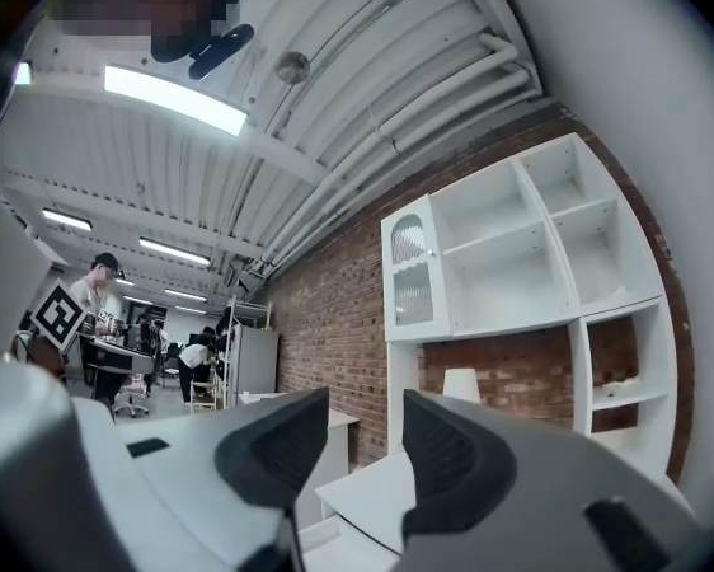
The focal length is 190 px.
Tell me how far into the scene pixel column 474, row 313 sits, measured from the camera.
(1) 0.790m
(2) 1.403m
1
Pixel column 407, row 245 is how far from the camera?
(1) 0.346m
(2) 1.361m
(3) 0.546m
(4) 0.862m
4
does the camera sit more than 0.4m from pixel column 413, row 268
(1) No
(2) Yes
2
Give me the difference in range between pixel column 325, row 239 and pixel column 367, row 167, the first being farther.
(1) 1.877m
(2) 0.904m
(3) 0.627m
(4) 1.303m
2
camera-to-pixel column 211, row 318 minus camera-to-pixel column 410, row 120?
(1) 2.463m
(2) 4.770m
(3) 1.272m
2
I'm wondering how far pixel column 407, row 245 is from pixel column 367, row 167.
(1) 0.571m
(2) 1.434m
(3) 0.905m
3
